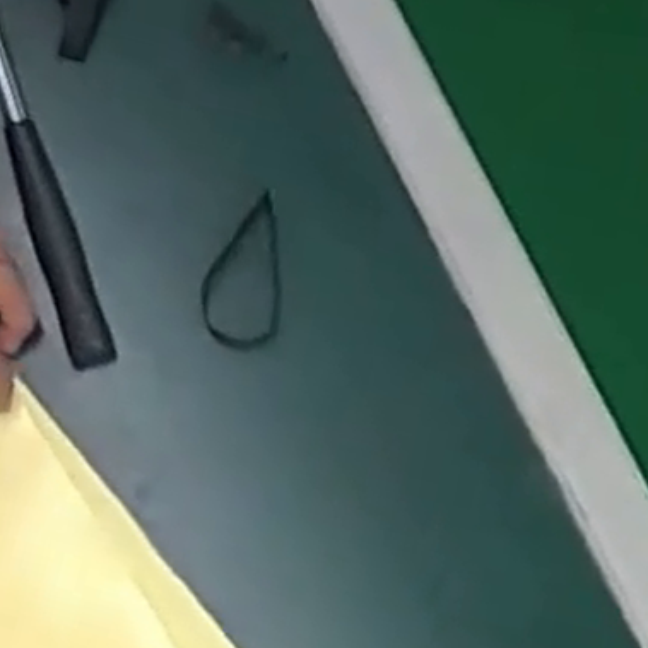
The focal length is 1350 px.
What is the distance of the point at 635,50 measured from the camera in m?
0.88

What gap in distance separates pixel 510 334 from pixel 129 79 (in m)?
0.25

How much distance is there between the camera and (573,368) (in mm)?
727

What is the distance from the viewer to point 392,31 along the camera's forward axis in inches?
30.19

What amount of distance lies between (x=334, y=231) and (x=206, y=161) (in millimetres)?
81

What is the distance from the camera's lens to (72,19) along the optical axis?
0.76m

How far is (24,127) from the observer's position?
719 mm

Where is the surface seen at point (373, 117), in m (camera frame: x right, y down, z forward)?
(0.027, -0.115, 0.756)

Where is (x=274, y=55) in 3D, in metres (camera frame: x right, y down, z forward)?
(-0.028, -0.150, 0.758)

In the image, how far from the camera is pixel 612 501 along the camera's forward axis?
0.71 metres

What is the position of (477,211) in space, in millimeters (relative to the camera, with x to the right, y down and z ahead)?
(83, -61, 746)

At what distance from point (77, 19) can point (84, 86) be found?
43 mm

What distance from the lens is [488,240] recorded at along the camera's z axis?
29.24 inches

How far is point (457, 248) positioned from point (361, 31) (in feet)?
0.45

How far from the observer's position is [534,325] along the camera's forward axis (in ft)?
2.40

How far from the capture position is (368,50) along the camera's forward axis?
2.502ft
